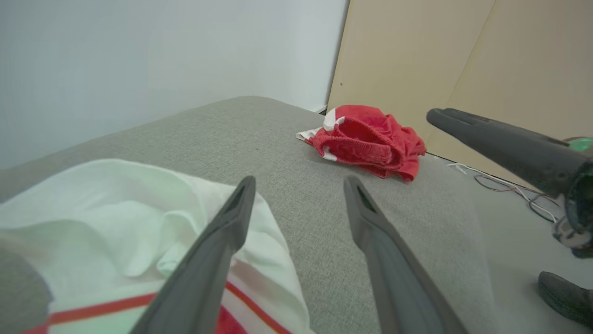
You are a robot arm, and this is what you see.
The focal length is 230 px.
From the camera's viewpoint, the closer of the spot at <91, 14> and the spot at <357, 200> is the spot at <357, 200>.
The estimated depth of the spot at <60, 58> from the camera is 11.9 inches.
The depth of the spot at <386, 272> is 2.6 inches.
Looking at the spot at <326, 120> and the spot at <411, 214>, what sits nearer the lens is the spot at <411, 214>.
